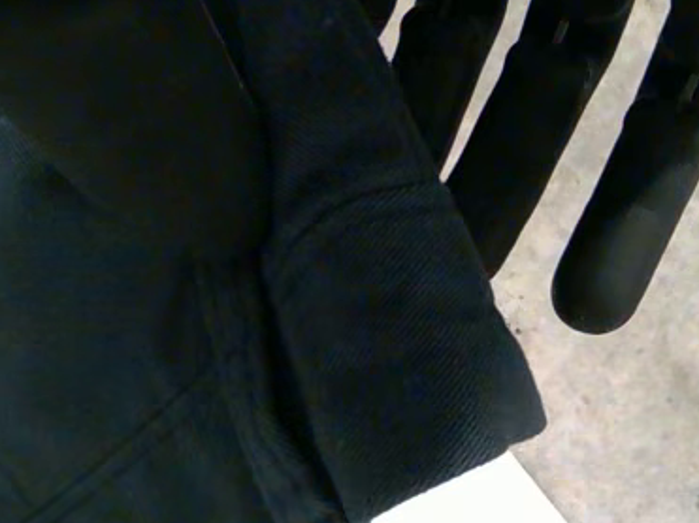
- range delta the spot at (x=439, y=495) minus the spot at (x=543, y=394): -10.6 centimetres
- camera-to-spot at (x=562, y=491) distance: 63.0 centimetres
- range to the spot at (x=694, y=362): 57.0 centimetres
